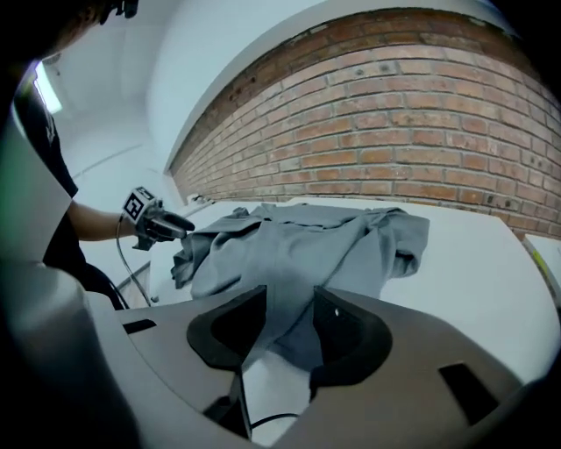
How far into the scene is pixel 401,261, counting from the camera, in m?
I'd estimate 0.165 metres.
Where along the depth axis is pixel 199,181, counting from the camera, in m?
That's 1.260 metres.
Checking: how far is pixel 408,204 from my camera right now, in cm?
The depth is 32.4 centimetres.
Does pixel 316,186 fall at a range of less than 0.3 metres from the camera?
no
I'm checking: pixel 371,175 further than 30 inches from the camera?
no
